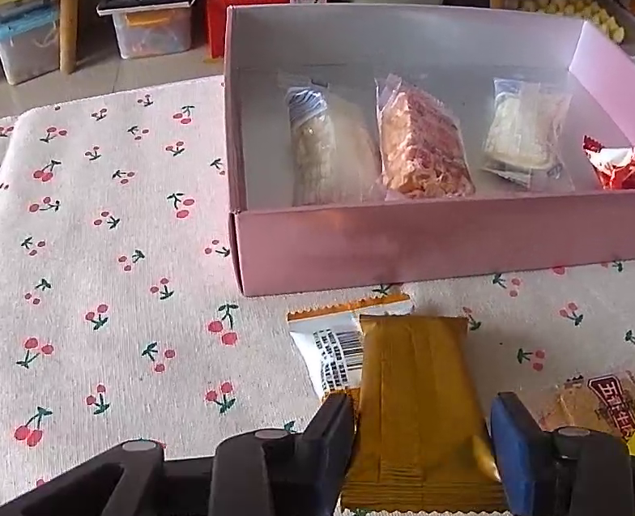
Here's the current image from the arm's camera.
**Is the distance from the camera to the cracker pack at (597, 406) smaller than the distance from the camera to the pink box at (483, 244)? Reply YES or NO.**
YES.

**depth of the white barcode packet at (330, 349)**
21.3 cm.

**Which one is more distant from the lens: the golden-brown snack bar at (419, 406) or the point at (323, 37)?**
The point at (323, 37).

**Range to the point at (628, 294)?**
25.2 cm.

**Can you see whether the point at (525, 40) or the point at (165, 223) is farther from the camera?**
The point at (525, 40).

